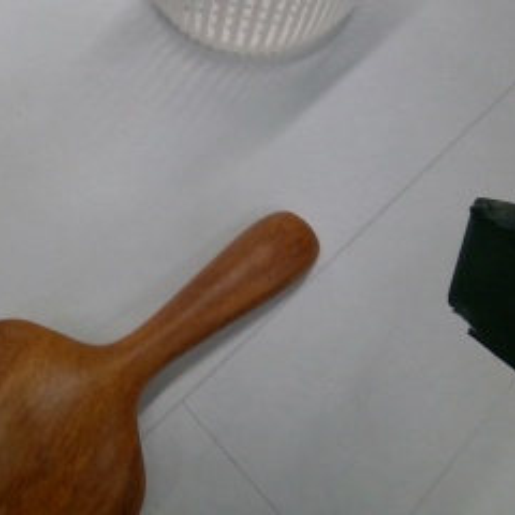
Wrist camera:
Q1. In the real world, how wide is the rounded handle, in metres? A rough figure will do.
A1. 0.02

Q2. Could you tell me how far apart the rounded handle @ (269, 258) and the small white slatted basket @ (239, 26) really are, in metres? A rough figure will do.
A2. 0.11

